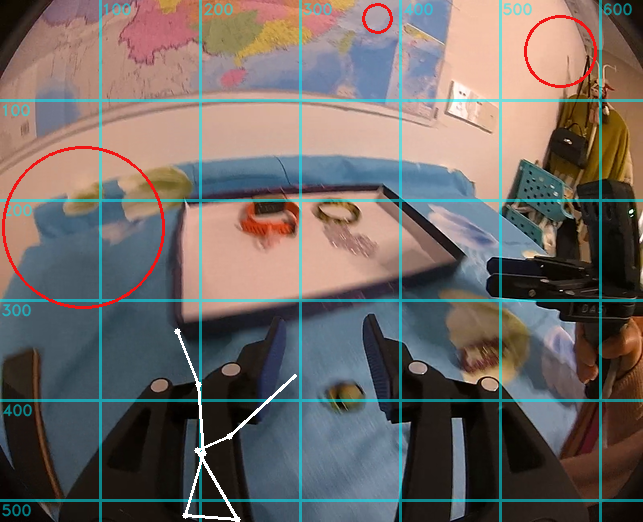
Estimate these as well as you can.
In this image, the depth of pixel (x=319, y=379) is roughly 0.16 m.
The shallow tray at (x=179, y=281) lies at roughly 0.17 m from the camera.
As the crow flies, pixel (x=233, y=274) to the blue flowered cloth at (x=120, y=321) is 0.12 m.
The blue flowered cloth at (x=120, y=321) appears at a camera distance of 0.15 m.
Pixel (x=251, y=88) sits 0.29 m from the camera.
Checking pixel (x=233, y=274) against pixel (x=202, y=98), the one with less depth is pixel (x=233, y=274).
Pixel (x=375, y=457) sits 0.12 m from the camera.
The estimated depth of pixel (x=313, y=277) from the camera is 0.24 m.
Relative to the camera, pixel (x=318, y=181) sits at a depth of 0.41 m.
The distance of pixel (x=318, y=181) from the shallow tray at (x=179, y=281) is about 0.30 m.
